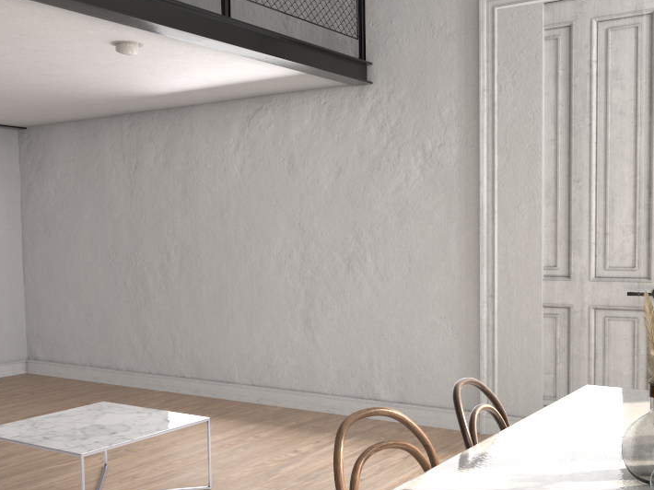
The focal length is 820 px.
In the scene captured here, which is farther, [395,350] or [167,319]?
[167,319]

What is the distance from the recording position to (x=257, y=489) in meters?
4.36

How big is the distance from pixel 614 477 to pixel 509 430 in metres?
0.50

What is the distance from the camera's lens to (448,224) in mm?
5640

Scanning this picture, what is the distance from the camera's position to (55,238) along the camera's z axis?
26.3 feet

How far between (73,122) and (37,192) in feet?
2.79

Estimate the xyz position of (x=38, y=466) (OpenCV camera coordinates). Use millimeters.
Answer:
(-1738, 1333, 4887)

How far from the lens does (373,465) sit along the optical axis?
4.77m

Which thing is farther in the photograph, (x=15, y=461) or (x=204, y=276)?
(x=204, y=276)

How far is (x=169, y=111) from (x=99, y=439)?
3813mm

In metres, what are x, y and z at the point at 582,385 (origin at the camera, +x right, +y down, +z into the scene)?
(1.63, 0.90, 5.14)

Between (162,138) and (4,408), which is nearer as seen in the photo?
(4,408)

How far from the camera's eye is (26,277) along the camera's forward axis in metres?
8.31

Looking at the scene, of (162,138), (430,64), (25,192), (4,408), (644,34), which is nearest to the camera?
(644,34)

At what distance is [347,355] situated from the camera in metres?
6.13

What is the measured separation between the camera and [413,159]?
5785 mm

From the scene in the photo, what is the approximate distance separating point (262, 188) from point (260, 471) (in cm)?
257

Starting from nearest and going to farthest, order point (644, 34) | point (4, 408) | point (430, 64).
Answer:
1. point (644, 34)
2. point (430, 64)
3. point (4, 408)

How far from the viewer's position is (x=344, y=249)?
20.1ft

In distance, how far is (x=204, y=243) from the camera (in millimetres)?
6931

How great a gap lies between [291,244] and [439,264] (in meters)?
1.30

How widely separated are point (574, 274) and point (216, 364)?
124 inches

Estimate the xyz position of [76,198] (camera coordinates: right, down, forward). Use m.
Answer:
(-2.37, -0.44, 7.84)
